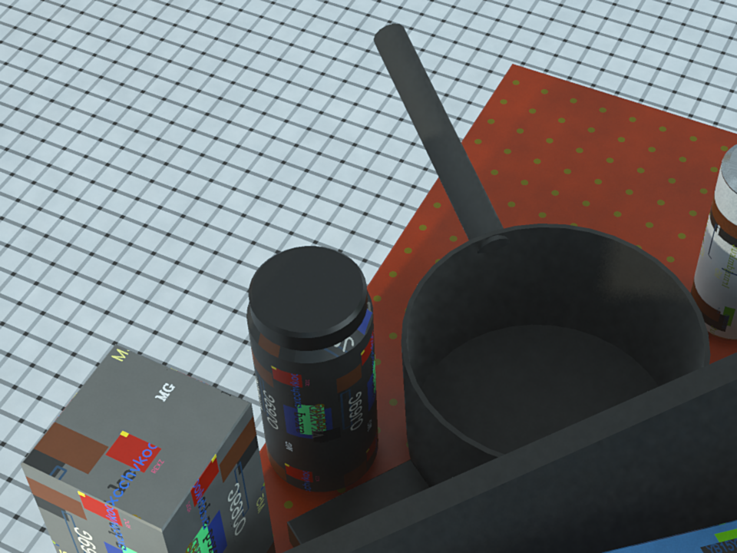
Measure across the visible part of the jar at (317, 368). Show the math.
Real size ≈ 6.5 cm
Edge pixels: (255, 372), (374, 365)
Size in the image = √((374 − 255)² + (372 − 365)²) = 119 px
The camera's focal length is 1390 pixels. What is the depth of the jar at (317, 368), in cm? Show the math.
Depth = focal length × real size ÷ size in the image = 1390 × 6.5 ÷ 119 = 75.9 cm
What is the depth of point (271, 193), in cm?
199.5
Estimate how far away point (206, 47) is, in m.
2.20
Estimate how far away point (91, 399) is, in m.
0.60
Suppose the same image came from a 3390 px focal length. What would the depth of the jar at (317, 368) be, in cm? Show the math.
Depth = focal length × real size ÷ size in the image = 3390 × 6.5 ÷ 119 = 185.2 cm
